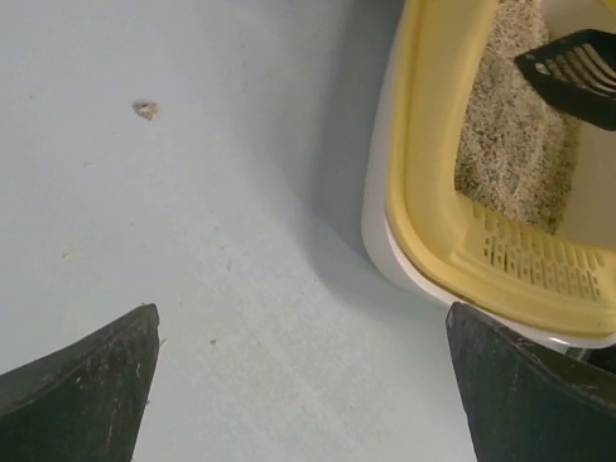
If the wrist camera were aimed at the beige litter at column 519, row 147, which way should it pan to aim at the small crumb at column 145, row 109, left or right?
left

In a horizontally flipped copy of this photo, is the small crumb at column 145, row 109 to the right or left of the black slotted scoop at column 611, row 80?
right

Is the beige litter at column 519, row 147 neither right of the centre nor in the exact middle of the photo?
no

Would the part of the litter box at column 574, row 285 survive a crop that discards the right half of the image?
no

